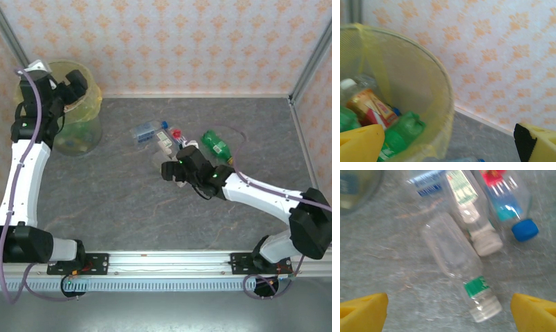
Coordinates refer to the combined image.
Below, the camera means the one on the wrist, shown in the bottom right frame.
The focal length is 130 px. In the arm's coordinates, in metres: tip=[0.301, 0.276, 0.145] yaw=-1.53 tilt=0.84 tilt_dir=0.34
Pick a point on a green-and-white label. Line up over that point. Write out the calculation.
Green-and-white label: at (470, 214)
Spot straight below the gripper: (470, 297)
Offset right in the picture ≈ 0.007 m
Offset up in the picture ≈ 0.120 m
Picture right, in the arm's axes = (cos(yaw), sin(yaw)) = (cos(-1.53), sin(-1.53)) = (0.041, -0.999)
Picture up, in the arm's axes = (-sin(yaw), cos(yaw)) = (0.999, 0.041)
Move = offset right × picture right + offset up × picture up = 0.007 × (0.041, -0.999) + 0.120 × (0.999, 0.041) = (0.120, -0.002) m
Goal = tip + move = (0.301, 0.276) + (0.120, -0.002) = (0.421, 0.274) m
Length of the move = √(0.120² + (-0.002)²) = 0.120 m
Lined up before the move (within 0.02 m)? 0.120 ≥ 0.02, so no
